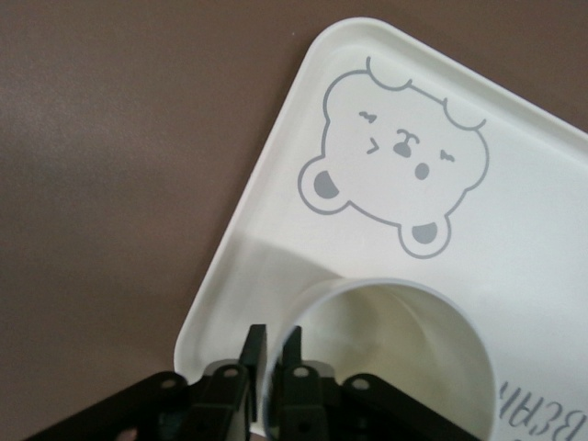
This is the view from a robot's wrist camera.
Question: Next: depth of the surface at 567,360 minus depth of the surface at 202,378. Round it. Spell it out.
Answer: Four inches

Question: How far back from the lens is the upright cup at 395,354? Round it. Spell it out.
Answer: Seven inches

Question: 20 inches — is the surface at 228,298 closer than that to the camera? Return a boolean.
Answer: True

